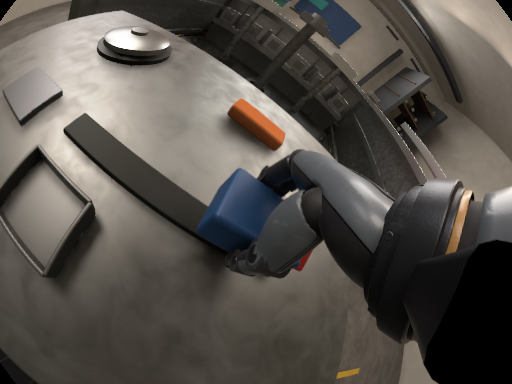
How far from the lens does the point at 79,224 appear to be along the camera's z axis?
0.343ft

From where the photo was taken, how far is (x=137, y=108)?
21.1 centimetres

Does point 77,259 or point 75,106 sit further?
point 75,106

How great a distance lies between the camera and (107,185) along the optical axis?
151mm

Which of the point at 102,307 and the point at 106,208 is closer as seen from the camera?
the point at 102,307

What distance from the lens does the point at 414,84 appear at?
3001 mm

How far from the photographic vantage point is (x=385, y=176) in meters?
1.514

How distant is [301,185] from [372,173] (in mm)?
2010

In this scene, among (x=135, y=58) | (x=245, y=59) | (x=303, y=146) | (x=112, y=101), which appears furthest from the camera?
(x=245, y=59)

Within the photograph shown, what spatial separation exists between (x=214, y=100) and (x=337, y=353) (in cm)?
52.5

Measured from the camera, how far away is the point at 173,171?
8.25 inches

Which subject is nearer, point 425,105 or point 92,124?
point 92,124

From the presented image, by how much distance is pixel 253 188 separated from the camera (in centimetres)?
15.9

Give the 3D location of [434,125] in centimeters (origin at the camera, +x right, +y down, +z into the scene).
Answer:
(512.5, -190.9, 330.0)

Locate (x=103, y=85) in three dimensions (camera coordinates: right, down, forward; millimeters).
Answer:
(-238, -166, 185)

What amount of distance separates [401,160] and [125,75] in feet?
6.695

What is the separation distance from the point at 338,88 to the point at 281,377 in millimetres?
3178

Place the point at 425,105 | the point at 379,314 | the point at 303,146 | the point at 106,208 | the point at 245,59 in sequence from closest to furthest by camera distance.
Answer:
the point at 379,314
the point at 106,208
the point at 303,146
the point at 245,59
the point at 425,105

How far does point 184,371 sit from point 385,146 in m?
2.321

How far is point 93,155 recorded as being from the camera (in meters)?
0.142

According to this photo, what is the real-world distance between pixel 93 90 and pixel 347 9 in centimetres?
714.7

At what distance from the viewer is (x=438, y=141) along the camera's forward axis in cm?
385.0

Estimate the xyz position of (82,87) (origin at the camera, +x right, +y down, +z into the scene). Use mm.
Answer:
(-263, -158, 159)
